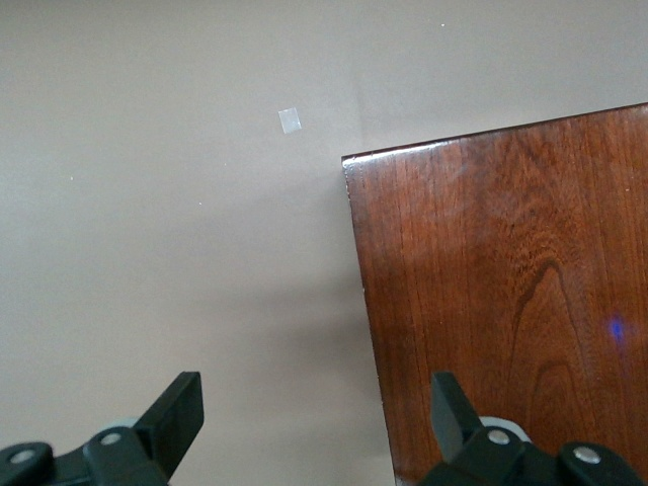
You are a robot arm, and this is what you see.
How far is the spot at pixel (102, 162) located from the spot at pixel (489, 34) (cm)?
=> That's roughly 54 centimeters.
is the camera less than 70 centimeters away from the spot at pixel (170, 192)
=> Yep.
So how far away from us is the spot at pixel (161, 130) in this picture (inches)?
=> I'd say 21 inches.
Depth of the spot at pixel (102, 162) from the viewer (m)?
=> It's roughly 0.53 meters from the lens.
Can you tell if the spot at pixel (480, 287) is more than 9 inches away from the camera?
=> Yep.
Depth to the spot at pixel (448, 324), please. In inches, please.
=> Approximately 13 inches.
